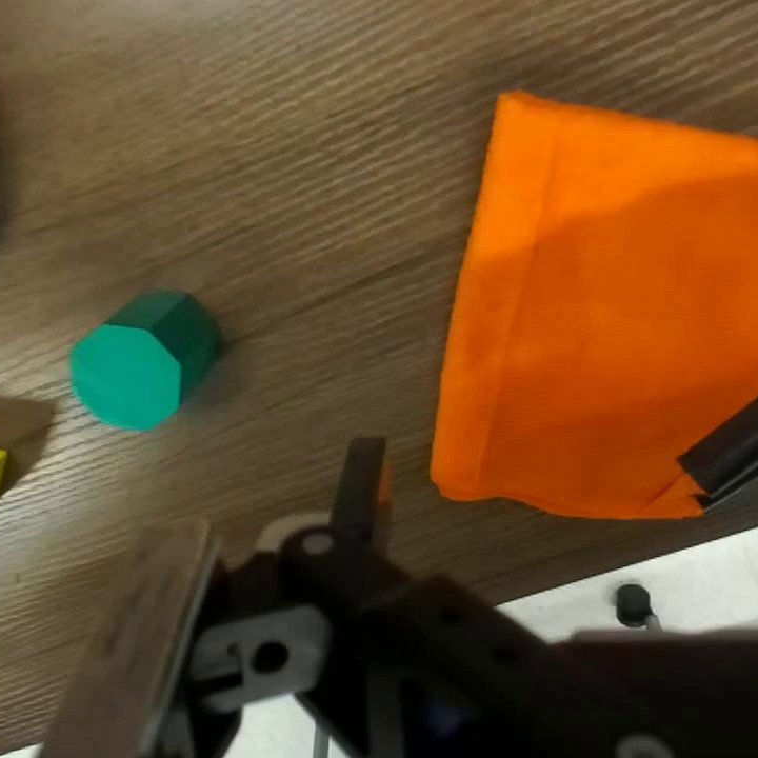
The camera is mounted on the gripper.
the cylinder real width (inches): 1.4
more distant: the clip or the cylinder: clip
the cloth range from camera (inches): 11.6
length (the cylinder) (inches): 2.2
